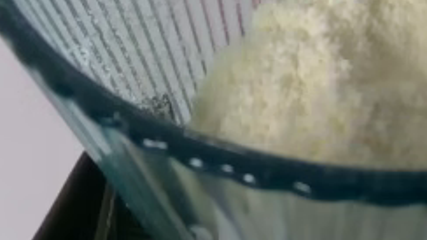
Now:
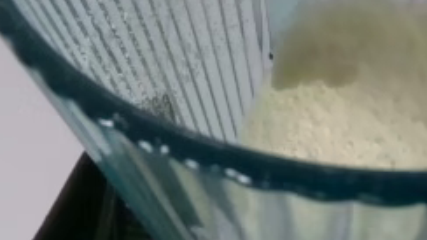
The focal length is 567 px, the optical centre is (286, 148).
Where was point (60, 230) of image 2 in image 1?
on the gripper
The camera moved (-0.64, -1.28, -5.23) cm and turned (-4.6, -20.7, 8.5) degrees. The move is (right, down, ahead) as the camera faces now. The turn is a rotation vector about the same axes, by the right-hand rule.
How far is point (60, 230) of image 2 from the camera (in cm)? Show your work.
Match in image 1: it moves with the camera, so can't triangulate
Depth by eye ~ 8.5 cm
